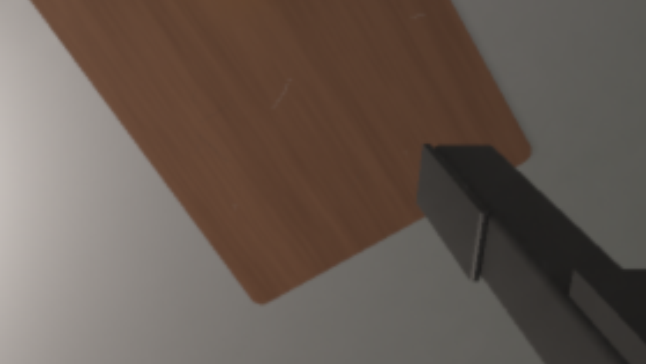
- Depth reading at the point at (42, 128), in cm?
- 46.3 centimetres
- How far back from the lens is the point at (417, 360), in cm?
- 59.7 centimetres
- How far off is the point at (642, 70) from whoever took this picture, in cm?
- 52.5 centimetres
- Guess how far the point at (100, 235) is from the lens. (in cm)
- 50.4 centimetres
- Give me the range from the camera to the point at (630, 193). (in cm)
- 56.5 centimetres
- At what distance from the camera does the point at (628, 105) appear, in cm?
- 53.4 centimetres
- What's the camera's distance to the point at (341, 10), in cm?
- 46.7 centimetres
